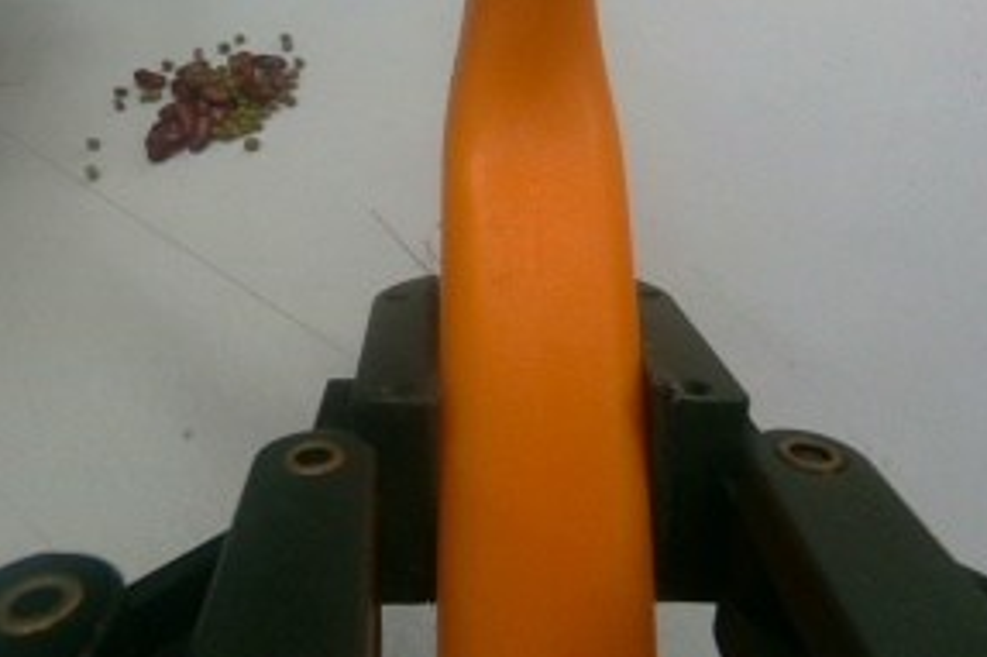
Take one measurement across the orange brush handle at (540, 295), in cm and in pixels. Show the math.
True size ≈ 2.3 cm
Endpoints: (443, 299), (636, 293)
Size in pixels = sqrt((636 - 443)^2 + (299 - 293)^2) = 193 px
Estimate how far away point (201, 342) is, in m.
0.24
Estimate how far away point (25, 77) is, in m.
0.32
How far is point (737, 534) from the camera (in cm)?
7.5
